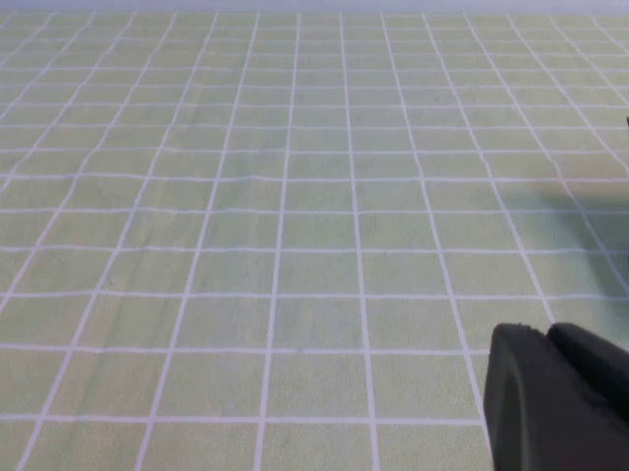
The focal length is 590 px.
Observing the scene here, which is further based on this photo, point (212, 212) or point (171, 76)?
point (171, 76)

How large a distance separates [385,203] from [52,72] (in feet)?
1.206

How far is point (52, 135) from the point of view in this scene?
0.467m

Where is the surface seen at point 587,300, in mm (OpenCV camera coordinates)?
(146, 30, 317)

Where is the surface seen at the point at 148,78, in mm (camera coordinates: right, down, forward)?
(-151, -155, 554)

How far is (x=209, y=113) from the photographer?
49.7 cm

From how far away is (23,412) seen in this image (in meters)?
0.263

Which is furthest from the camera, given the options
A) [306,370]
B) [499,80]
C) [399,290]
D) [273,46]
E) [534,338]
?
[273,46]

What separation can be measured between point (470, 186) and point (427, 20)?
349mm

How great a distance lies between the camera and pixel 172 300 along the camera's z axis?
319 mm

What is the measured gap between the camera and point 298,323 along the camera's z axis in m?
0.305

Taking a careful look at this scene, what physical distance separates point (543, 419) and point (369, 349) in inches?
8.40

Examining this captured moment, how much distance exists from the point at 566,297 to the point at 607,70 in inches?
13.61

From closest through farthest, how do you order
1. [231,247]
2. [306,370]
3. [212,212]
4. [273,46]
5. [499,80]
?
[306,370] < [231,247] < [212,212] < [499,80] < [273,46]

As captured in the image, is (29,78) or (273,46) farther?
(273,46)

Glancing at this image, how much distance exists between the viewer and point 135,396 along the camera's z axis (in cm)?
26.9

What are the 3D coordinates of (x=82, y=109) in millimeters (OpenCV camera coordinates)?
(-193, -114, 503)

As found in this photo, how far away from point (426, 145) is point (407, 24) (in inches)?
10.98

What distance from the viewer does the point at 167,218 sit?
0.379 meters

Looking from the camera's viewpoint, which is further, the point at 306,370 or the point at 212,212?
the point at 212,212

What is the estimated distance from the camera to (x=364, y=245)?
0.356 m

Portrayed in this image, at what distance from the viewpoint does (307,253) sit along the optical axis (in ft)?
1.148

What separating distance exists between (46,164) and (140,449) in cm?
26.2
